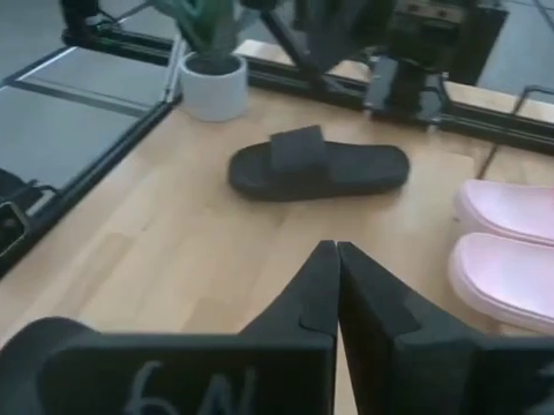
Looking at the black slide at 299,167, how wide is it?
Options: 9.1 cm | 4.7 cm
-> 9.1 cm
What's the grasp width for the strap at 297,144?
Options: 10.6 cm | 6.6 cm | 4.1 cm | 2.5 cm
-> 6.6 cm
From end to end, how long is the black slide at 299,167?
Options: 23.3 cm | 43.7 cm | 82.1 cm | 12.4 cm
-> 23.3 cm
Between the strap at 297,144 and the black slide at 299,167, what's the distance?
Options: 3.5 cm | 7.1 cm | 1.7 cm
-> 3.5 cm
